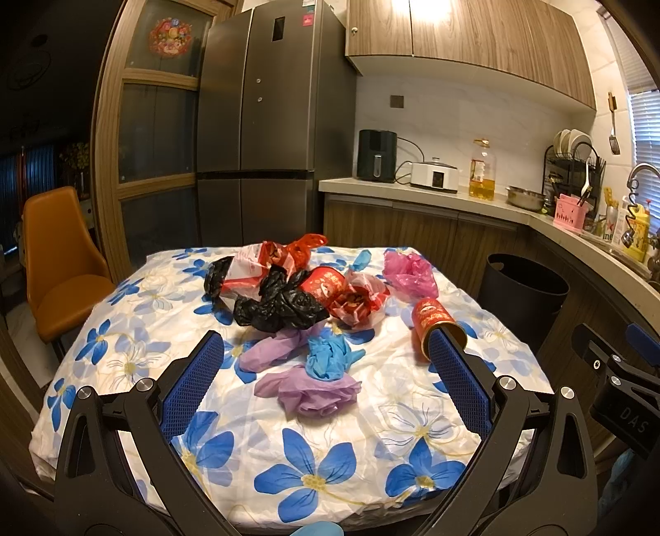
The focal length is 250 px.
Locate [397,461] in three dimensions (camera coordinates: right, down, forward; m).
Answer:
(0.070, 0.198, 0.185)

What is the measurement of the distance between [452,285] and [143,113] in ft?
4.91

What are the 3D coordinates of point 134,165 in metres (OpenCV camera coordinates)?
(-0.957, -0.482, 0.904)

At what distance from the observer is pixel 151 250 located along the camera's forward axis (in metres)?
1.12

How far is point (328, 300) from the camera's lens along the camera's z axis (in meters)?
0.38

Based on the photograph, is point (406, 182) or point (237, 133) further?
point (406, 182)

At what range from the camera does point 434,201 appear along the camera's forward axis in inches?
37.99

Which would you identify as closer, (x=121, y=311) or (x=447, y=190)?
(x=121, y=311)

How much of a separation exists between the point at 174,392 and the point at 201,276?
0.47 m

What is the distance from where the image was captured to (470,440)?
20.1 cm

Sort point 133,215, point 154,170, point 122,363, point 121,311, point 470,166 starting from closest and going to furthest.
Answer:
point 122,363 → point 121,311 → point 133,215 → point 154,170 → point 470,166

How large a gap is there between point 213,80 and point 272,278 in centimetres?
131.6

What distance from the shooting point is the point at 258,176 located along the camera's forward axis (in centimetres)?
109.0

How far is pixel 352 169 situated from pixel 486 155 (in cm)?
85.2

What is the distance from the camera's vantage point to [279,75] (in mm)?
870

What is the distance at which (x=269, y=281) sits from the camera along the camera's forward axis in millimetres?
325

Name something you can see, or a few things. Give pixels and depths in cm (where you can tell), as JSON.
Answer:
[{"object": "blue glove", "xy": [327, 356], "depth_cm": 25.3}, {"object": "blue-flowered cloth", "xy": [313, 466], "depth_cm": 17.9}, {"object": "red cup", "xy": [433, 322]}, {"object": "black bag", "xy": [280, 307], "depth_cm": 29.8}, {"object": "orange chair", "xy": [57, 264]}, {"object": "pink bag", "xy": [408, 270], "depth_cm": 47.0}]

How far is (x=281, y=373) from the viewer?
0.803 ft
